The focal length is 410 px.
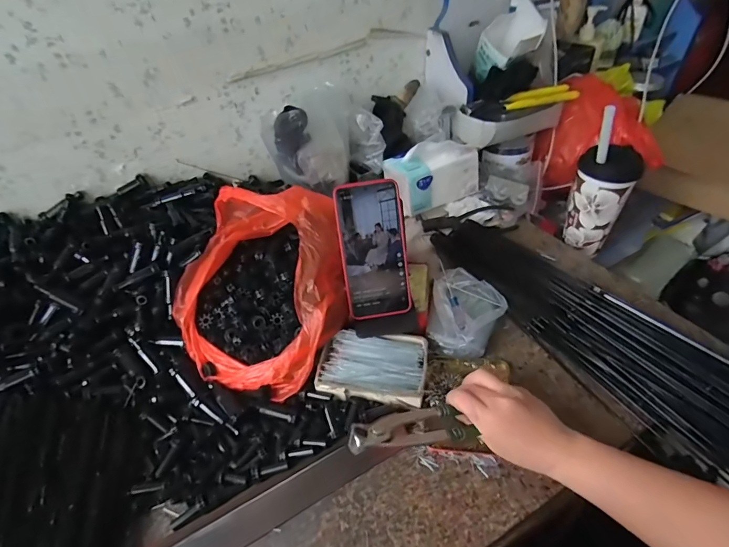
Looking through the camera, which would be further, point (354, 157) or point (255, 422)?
point (354, 157)

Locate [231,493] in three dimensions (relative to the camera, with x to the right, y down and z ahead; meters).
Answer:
(-0.136, 0.223, 0.415)

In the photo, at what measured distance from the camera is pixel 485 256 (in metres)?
0.649

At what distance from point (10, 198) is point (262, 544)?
0.605 meters

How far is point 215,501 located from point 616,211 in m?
0.671

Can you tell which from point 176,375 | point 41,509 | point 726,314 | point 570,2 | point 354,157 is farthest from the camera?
point 726,314

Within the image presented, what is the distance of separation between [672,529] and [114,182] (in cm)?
80.5

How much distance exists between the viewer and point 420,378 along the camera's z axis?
472mm

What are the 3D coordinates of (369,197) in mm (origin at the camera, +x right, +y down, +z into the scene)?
(6, -89, 479)

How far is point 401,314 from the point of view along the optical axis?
511 mm

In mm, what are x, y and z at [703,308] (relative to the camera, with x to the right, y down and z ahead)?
(901, 93, 1083)

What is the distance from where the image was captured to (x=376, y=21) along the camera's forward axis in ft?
2.340

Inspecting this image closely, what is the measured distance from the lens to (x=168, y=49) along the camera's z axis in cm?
59.1

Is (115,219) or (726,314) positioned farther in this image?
(726,314)

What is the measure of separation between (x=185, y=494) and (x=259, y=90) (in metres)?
0.596

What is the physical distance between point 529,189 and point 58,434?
753mm

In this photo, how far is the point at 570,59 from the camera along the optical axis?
2.691 ft

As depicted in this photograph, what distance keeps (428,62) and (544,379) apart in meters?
0.626

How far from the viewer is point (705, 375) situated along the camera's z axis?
1.444 feet

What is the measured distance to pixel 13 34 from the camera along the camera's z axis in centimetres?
50.8

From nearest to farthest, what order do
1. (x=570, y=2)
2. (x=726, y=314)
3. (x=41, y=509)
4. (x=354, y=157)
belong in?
(x=41, y=509) → (x=354, y=157) → (x=570, y=2) → (x=726, y=314)

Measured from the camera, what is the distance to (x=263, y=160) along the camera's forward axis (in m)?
0.756

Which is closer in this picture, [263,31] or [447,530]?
[447,530]
